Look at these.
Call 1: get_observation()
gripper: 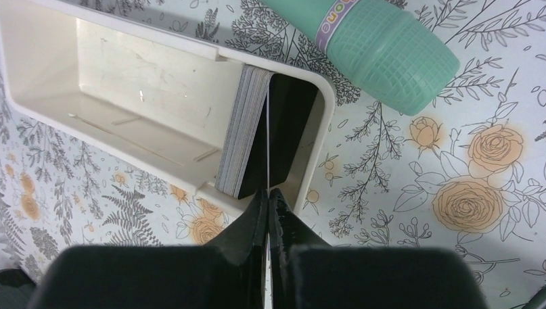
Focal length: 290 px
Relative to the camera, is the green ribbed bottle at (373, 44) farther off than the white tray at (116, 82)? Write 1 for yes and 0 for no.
0
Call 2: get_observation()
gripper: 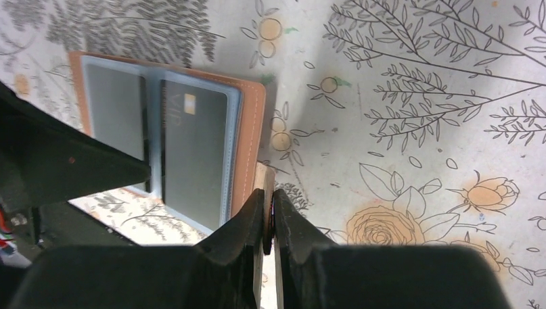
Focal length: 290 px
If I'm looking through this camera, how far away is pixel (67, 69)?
22.8 cm.
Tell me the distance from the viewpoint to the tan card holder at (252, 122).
15.4 cm.
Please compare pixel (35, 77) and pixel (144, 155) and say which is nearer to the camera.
Pixel (144, 155).
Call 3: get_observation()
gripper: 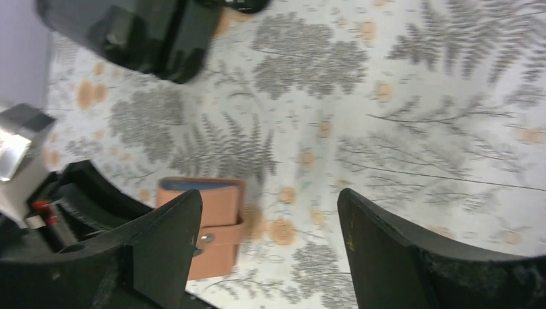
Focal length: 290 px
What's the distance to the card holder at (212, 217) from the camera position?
25.6 cm.
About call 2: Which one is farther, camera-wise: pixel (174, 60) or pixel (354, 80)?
Pixel (174, 60).
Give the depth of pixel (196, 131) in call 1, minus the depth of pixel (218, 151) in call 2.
9.1 cm.
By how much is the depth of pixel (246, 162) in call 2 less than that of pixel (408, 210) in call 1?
4.5 cm.
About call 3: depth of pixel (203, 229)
25.8 cm.
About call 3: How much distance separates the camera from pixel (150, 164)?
40.1 cm.
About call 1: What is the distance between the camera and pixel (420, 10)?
17.0 cm.
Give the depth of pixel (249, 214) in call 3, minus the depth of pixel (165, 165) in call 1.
11.4 cm.
